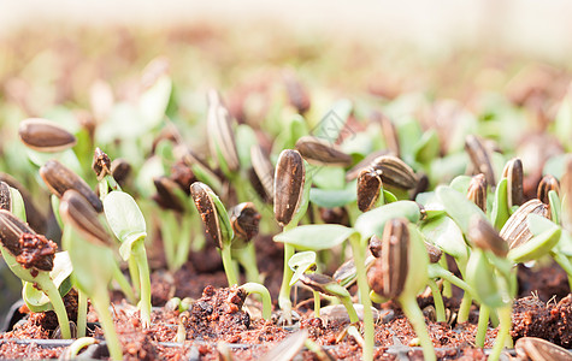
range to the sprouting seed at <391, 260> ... 137 millimeters
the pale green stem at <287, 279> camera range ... 173 millimeters
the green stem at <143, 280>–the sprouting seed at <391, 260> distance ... 52 millimeters
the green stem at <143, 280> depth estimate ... 164 millimeters
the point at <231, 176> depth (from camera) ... 203 millimeters
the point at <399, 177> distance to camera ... 179 millimeters
